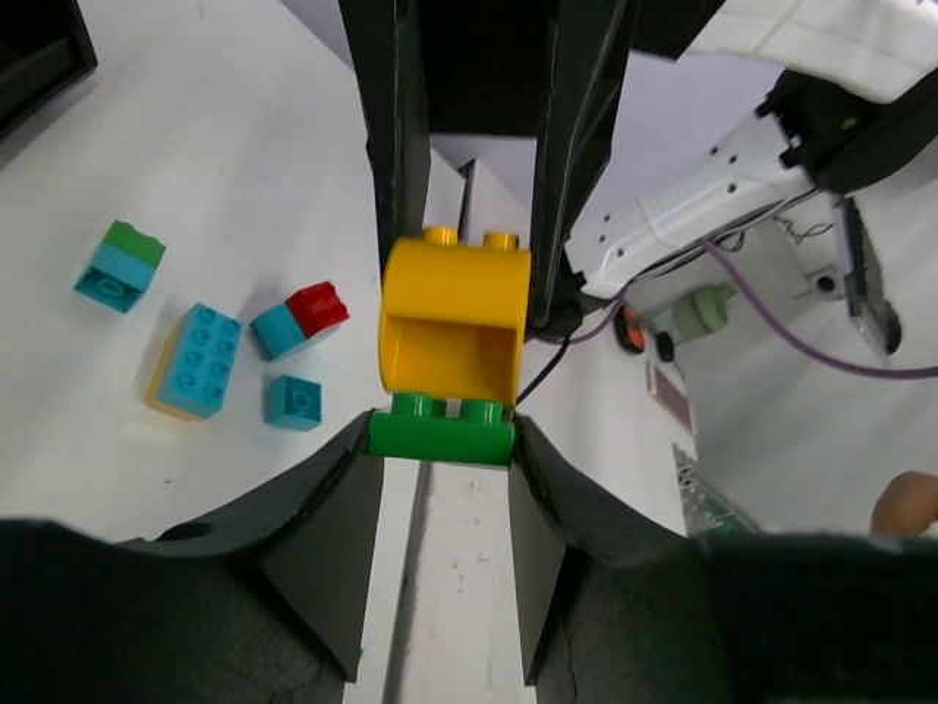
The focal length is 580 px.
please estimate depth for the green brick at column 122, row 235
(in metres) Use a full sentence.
The green brick at column 122, row 235 has a depth from the camera of 0.341 metres.

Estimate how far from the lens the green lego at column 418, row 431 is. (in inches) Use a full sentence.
The camera sees the green lego at column 418, row 431 at a depth of 4.9 inches.

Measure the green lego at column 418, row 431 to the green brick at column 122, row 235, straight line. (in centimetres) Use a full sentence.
The vector from the green lego at column 418, row 431 to the green brick at column 122, row 235 has a length of 30.5 centimetres.

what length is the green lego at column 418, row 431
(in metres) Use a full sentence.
At its longest, the green lego at column 418, row 431 measures roughly 0.031 metres.

